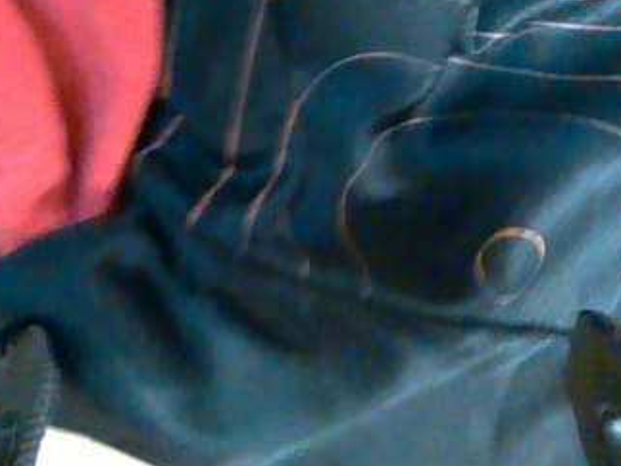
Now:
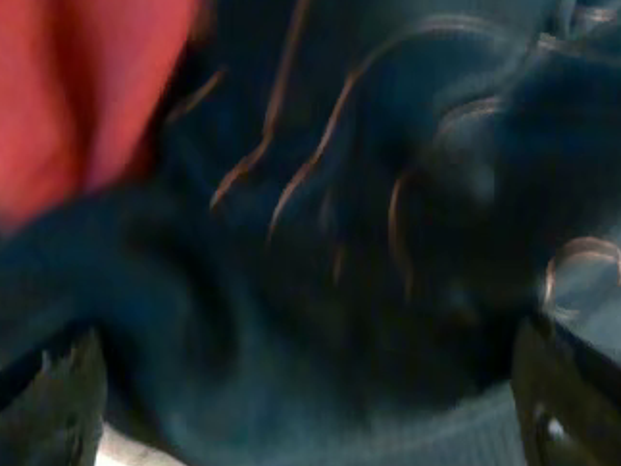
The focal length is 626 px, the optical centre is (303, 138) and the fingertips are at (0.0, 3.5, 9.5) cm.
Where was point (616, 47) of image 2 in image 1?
[515, 58]
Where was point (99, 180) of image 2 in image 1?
[84, 213]
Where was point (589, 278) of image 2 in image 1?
[516, 262]
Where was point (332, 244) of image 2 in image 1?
[296, 249]
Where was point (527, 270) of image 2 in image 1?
[462, 261]
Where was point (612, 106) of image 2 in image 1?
[517, 109]
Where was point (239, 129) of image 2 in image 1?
[202, 160]
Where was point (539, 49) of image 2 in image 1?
[450, 67]
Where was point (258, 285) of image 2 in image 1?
[230, 293]
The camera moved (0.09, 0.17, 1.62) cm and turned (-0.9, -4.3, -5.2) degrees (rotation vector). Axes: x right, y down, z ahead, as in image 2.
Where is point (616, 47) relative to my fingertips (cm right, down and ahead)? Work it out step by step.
Same point in image 1: (515, 58)
Lens distortion: small
Without the rotation = (515, 58) rotated by (0.9, 4.3, 5.2) degrees = (576, 68)
Disparity in x = 576 − 616 = -40 px
Pixels from centre = 576 − 303 = 273 px
Depth = (focal length × move right − pixels from centre × move ahead) / disparity = (626 × 0.09 − 273 × 1.62) / (-40) = (56.34 − 442.26) / (-40) = -385.92 / (-40) = 9.6 cm
Right of the camera = (x − centre x) × depth / focal length = (616 − 303) × 9.6 / 626 = 4.8 cm
Down from the camera = (y − centre y) × depth / focal length = (47 − 138) × 9.6 / 626 = -1.4 cm
From the fingertips = (right, down, depth) − fingertips = (4.8, -1.4, 9.6) − (0.0, 3.5, 9.5) = (4.8, -4.9, 0.1) cm
Between the fingers? no
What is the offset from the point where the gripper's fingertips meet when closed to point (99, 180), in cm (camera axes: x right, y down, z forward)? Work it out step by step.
Same point in image 1: (84, 213)
Lens distortion: small
Without the rotation = (84, 213) rotated by (0.9, 4.3, 5.2) degrees = (130, 184)
Disparity in x = 130 − 99 = 31 px
Pixels from centre = 130 − 303 = -173 px
Depth = (focal length × move right − pixels from centre × move ahead) / disparity = (626 × 0.09 − (-173) × 1.62) / 31 = (56.34 − (-280.26)) / 31 = 336.6 / 31 = 10.9 cm
Right of the camera = (x − centre x) × depth / focal length = (99 − 303) × 10.9 / 626 = -3.6 cm
Down from the camera = (y − centre y) × depth / focal length = (180 − 138) × 10.9 / 626 = 0.7 cm
From the fingertips = (right, down, depth) − fingertips = (-3.6, 0.7, 10.9) − (0.0, 3.5, 9.5) = (-3.6, -2.8, 1.4) cm
Between the fingers? no
